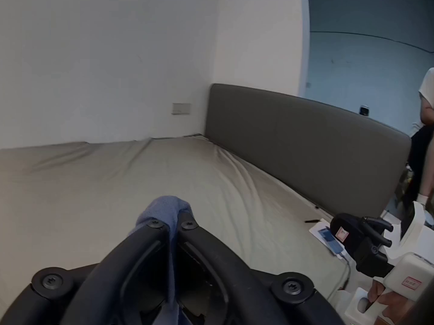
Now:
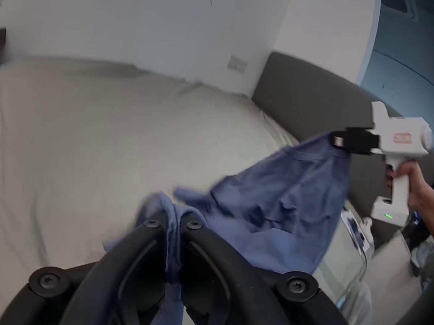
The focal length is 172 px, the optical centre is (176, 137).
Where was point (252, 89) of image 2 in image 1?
[202, 127]
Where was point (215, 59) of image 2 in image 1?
[158, 111]
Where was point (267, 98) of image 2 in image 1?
[217, 132]
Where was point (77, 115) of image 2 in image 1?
[43, 224]
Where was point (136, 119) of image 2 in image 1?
[92, 215]
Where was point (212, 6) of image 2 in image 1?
[141, 61]
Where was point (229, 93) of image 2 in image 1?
[181, 137]
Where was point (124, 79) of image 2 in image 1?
[76, 164]
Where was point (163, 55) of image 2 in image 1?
[108, 123]
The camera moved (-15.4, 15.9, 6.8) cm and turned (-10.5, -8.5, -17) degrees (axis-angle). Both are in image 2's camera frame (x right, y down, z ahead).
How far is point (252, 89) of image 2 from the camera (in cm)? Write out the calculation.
Match in image 1: (202, 127)
Lens distortion: too large to triangulate
Depth by eye ≈ 144.9 cm
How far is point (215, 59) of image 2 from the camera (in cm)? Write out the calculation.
Match in image 1: (158, 111)
Lens distortion: too large to triangulate
Depth by eye ≈ 125.9 cm
